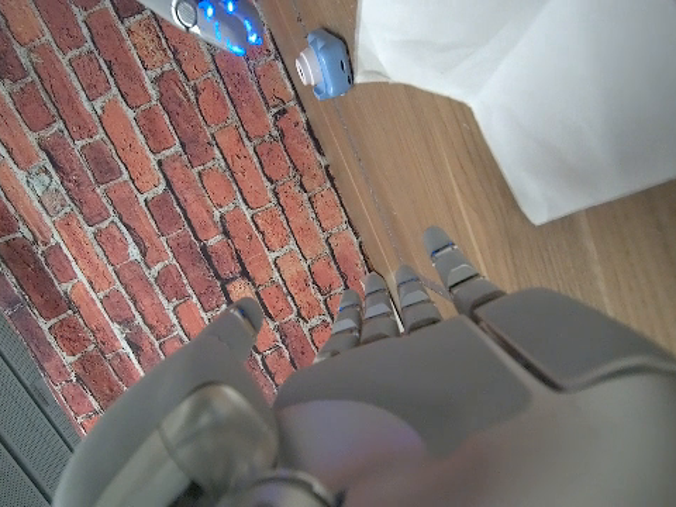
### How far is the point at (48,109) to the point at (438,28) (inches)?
approx. 33.0 inches

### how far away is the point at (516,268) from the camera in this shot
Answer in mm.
approx. 230 millimeters

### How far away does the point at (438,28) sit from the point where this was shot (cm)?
approx. 15.7 centimeters

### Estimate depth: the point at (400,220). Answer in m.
approx. 0.422 meters

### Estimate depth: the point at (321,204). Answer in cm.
approx. 75.6 centimeters

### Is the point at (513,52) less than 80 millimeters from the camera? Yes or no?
no

